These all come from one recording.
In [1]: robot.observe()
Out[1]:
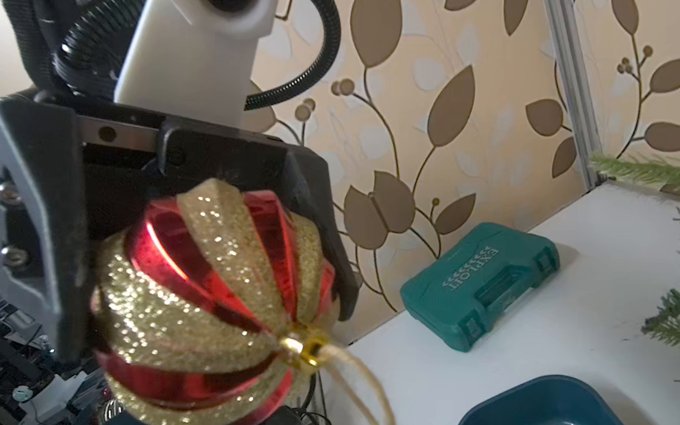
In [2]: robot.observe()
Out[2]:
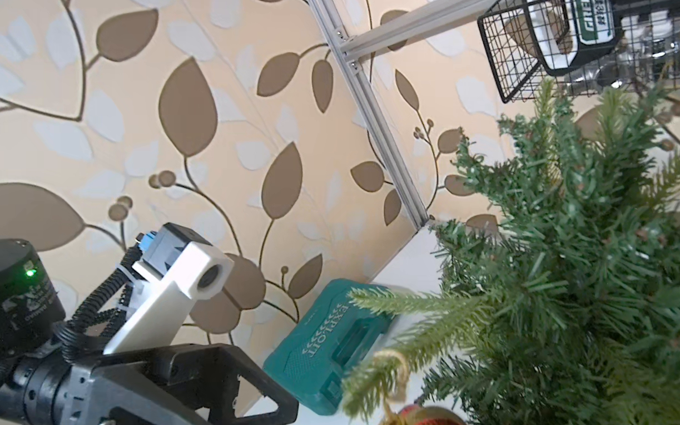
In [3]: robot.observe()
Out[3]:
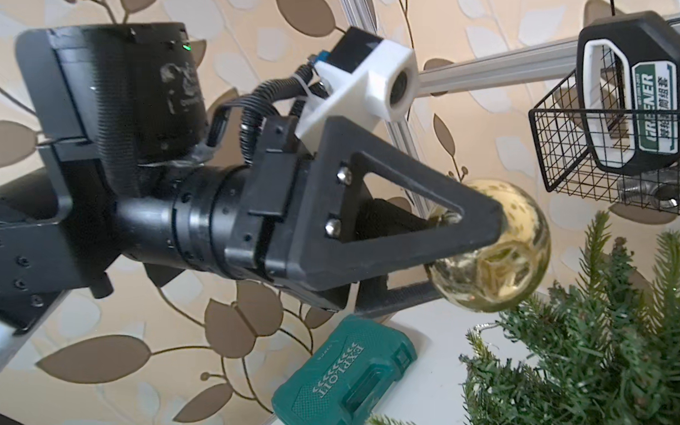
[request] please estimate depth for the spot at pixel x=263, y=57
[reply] 28.1 in.
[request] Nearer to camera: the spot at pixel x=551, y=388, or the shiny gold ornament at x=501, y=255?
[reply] The shiny gold ornament at x=501, y=255.
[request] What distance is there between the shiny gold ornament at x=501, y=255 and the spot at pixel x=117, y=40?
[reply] 7.3 in.
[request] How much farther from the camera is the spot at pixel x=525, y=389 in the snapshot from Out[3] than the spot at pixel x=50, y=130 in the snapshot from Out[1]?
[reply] 3.1 in.
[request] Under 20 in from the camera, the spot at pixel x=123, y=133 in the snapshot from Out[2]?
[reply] No.
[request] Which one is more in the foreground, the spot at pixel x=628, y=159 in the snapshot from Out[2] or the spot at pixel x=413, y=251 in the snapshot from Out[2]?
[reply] The spot at pixel x=628, y=159 in the snapshot from Out[2].
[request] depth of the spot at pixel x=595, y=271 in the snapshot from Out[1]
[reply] 22.6 in.
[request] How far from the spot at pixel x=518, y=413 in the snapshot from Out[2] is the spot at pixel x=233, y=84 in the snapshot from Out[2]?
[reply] 27.6 in.
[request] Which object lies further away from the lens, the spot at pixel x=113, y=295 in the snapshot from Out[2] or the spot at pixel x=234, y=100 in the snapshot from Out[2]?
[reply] The spot at pixel x=234, y=100 in the snapshot from Out[2].
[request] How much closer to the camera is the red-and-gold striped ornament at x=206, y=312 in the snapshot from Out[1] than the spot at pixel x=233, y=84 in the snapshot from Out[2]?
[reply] 25.6 in.
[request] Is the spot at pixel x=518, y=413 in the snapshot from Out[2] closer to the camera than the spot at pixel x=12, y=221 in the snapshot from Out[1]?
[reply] No.
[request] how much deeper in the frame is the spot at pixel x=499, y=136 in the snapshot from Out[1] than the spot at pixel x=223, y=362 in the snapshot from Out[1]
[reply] 27.2 in.
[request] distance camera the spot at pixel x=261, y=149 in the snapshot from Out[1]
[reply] 7.1 in.
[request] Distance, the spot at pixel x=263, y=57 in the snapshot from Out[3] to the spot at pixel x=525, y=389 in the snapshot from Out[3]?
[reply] 26.3 in.
